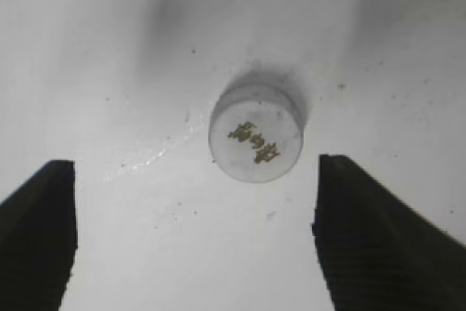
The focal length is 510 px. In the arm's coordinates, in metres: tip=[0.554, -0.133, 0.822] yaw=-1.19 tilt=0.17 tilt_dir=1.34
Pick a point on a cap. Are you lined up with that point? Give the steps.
Cap: pixel (256, 134)
Spot straight below the gripper: (211, 136)
Offset right in the image ≈ 0.014 m
Offset up in the image ≈ 0.002 m
Image right, in the arm's axes = (cos(yaw), sin(yaw)) = (cos(-1.19), sin(-1.19)) = (0.372, -0.928)
Image up, in the arm's axes = (-sin(yaw), cos(yaw)) = (0.928, 0.372)
Move = offset right × image right + offset up × image up = 0.014 × (0.372, -0.928) + 0.002 × (0.928, 0.372) = (0.007, -0.012) m
New position = tip + move = (0.554, -0.133) + (0.007, -0.012) = (0.561, -0.145) m
Distance to move = √(0.007² + (-0.012)²) = 0.014 m
Lined up (within 0.02 m)? 0.014 < 0.02, so yes
